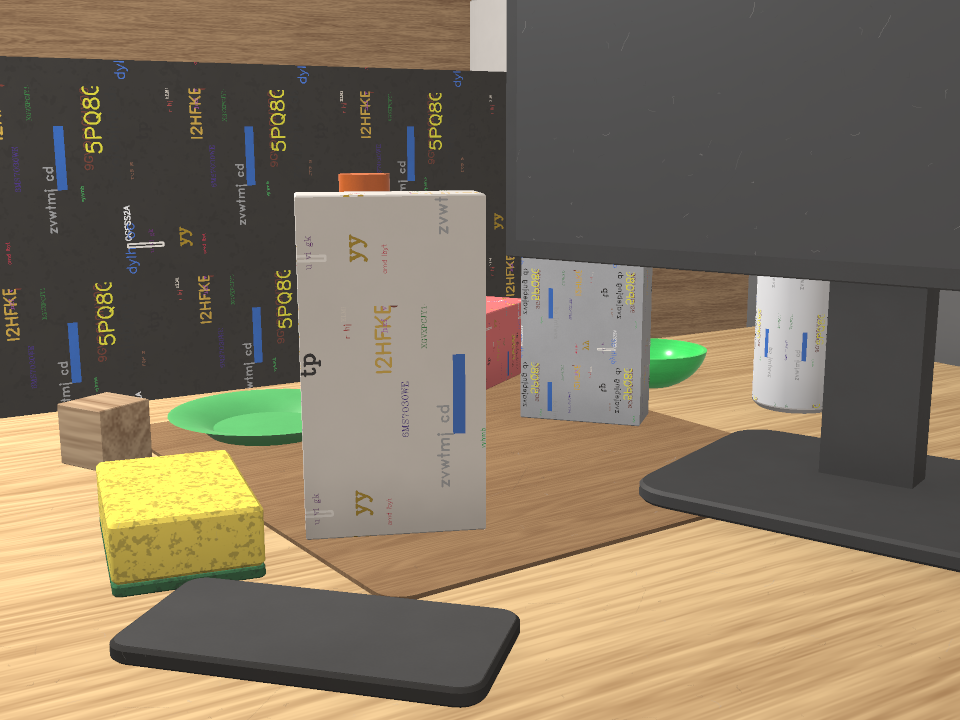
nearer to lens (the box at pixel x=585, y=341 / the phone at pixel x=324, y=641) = the phone
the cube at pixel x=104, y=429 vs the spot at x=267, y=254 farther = the spot at x=267, y=254
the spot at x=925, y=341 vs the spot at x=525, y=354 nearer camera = the spot at x=925, y=341
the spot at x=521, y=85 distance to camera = 75.0 centimeters
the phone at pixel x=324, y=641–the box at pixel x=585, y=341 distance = 40.9 centimeters
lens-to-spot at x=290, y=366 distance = 128.2 centimeters
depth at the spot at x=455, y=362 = 58.9 centimeters
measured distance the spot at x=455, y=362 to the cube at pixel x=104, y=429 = 26.4 centimeters
